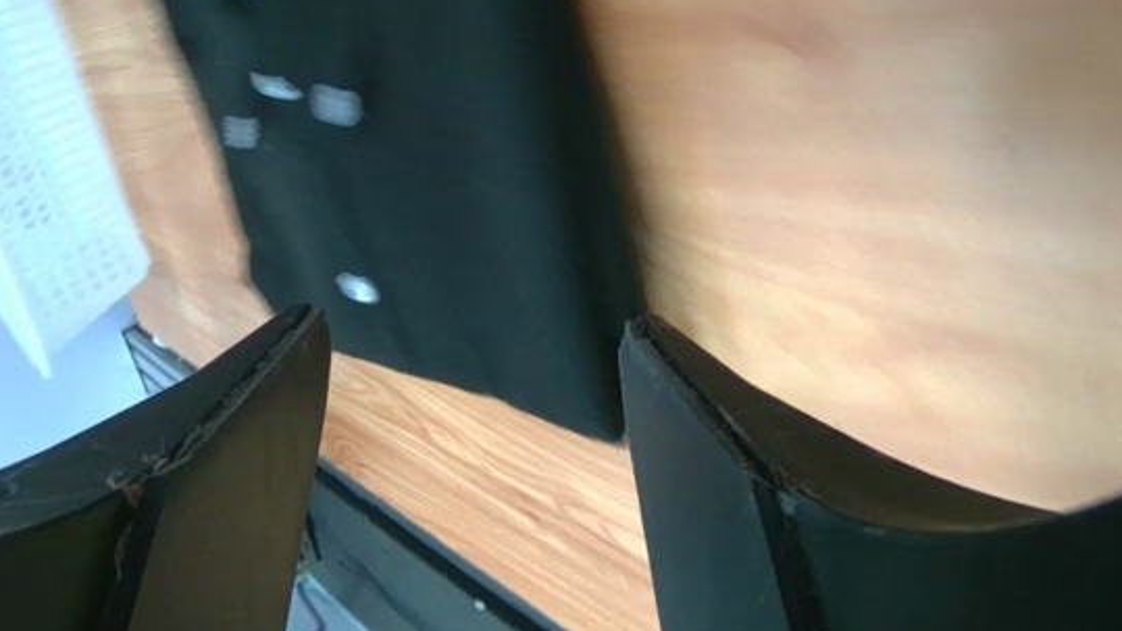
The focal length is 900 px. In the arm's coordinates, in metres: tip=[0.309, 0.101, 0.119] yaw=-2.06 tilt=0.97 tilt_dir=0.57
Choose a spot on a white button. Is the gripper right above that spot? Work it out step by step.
White button: pixel (359, 288)
Spot straight below the gripper: (817, 175)
Error right in the picture ≈ -0.177 m
Error up in the picture ≈ -0.104 m
Picture right, in the arm's axes = (cos(yaw), sin(yaw)) = (cos(-2.06), sin(-2.06)) = (-0.470, -0.883)
Picture up, in the arm's axes = (-sin(yaw), cos(yaw)) = (0.883, -0.470)
Move = error right × picture right + error up × picture up = -0.177 × (-0.470, -0.883) + (-0.104) × (0.883, -0.470) = (-0.009, 0.205) m
New position = tip + move = (0.309, 0.101) + (-0.009, 0.205) = (0.300, 0.306) m
Length of the move = √((-0.009)² + 0.205²) = 0.205 m
Lined up (within 0.02 m)? 0.205 ≥ 0.02, so no
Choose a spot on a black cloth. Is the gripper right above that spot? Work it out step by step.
Black cloth: pixel (425, 192)
Spot straight below the gripper: (817, 175)
Error right in the picture ≈ -0.125 m
Error up in the picture ≈ -0.043 m
Picture right, in the arm's axes = (cos(yaw), sin(yaw)) = (cos(-2.06), sin(-2.06)) = (-0.470, -0.883)
Picture up, in the arm's axes = (-sin(yaw), cos(yaw)) = (0.883, -0.470)
Move = error right × picture right + error up × picture up = -0.125 × (-0.470, -0.883) + (-0.043) × (0.883, -0.470) = (0.021, 0.131) m
New position = tip + move = (0.309, 0.101) + (0.021, 0.131) = (0.330, 0.232) m
Length of the move = √(0.021² + 0.131²) = 0.133 m
Lined up (within 0.02 m)? 0.133 ≥ 0.02, so no
